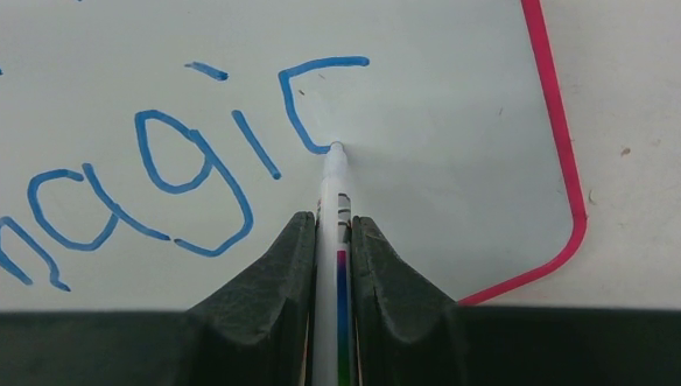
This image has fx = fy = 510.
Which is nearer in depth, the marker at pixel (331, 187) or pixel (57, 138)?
The marker at pixel (331, 187) is nearer the lens.
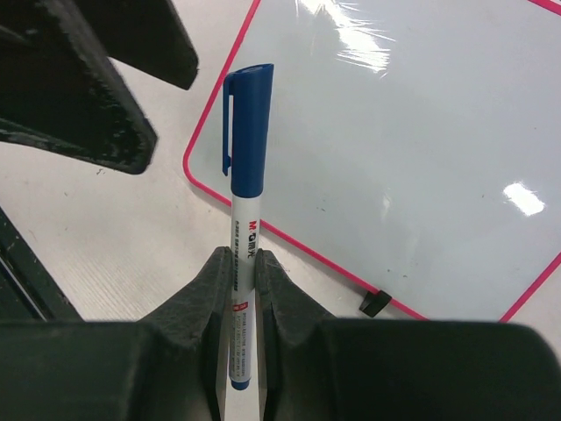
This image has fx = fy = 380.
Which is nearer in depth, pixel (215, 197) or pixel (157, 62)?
Pixel (157, 62) is nearer the lens.
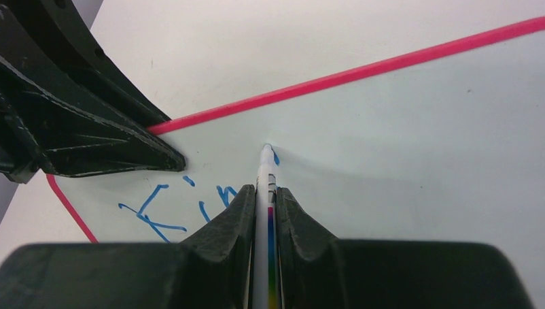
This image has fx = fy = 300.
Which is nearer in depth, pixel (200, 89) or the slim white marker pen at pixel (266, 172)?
The slim white marker pen at pixel (266, 172) is nearer the lens.
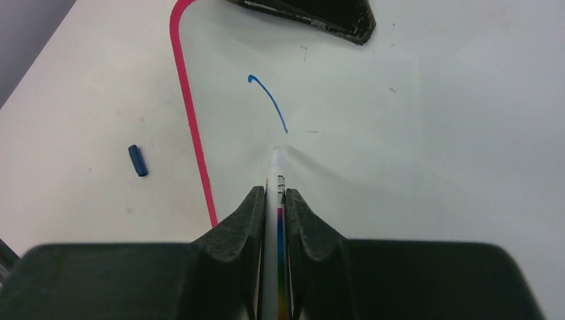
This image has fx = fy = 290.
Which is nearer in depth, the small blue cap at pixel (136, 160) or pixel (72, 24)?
The small blue cap at pixel (136, 160) is nearer the lens.
